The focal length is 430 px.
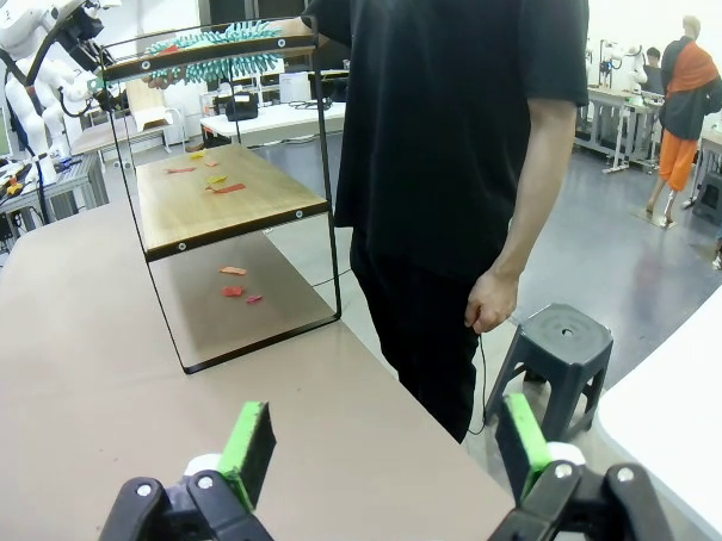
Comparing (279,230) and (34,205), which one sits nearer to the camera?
(34,205)

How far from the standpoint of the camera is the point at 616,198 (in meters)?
3.06

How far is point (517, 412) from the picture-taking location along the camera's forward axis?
11.8 centimetres

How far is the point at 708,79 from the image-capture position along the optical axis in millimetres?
1914

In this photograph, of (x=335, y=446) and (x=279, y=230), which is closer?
(x=335, y=446)

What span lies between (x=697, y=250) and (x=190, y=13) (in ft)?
20.95

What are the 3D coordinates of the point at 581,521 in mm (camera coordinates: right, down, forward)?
(55, 62, 84)

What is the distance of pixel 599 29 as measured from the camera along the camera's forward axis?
4.20m

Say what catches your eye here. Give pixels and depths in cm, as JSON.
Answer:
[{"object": "grey stool", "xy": [565, 339], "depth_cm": 110.2}]

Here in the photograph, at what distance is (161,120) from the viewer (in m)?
1.99

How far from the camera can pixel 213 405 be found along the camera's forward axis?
426 mm

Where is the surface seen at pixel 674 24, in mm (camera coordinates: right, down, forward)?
(3800, -3026, 3555)

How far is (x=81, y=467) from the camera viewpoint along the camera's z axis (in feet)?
1.12

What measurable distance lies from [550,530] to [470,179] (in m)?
0.52

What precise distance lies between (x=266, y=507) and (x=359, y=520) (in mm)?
80

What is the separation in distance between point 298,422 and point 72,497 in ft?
0.83

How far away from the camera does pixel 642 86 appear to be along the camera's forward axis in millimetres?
3557
